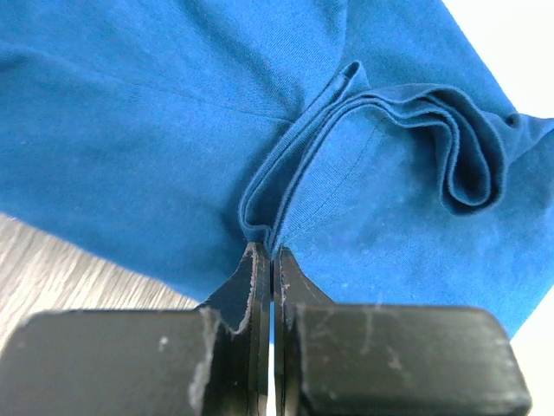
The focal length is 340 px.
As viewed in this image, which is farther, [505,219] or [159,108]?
[505,219]

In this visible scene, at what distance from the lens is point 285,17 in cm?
14.0

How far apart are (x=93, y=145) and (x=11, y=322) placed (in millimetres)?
88

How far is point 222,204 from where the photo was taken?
0.15m

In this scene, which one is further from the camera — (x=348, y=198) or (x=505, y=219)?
(x=505, y=219)

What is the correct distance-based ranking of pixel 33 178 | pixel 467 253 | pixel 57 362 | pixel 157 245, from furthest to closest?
pixel 467 253 → pixel 157 245 → pixel 33 178 → pixel 57 362

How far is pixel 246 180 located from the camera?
5.87 inches

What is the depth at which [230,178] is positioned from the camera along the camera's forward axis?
0.15m

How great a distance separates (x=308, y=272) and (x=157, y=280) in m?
0.07

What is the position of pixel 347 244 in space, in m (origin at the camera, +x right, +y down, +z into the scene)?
(0.033, 0.016, 0.161)

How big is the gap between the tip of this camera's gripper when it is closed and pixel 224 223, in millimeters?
24

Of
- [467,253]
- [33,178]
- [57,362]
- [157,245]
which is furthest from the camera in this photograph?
[467,253]

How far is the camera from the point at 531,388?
26.5 centimetres

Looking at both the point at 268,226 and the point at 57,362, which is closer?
the point at 57,362

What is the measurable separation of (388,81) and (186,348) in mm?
167

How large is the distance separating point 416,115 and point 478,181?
0.05 metres

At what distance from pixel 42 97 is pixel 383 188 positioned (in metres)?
0.14

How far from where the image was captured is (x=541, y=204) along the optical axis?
0.637 feet

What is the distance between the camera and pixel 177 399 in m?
0.03

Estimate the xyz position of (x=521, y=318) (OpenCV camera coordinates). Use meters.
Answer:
(0.147, 0.065, 0.203)

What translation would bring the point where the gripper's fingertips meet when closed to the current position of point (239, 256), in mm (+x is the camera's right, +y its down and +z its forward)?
(-14, 3, 6)

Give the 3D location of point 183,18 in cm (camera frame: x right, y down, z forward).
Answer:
(-3.8, -7.6, 13.4)

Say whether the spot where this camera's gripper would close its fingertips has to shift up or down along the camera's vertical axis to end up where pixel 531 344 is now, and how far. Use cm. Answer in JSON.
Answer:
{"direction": "down", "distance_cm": 8.4}

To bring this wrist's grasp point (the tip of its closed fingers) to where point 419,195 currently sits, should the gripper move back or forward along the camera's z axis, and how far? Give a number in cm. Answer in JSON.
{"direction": "forward", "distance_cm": 2.1}

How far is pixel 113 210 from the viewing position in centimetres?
13.5

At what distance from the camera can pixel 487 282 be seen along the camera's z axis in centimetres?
19.0

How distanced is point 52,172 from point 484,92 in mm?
209
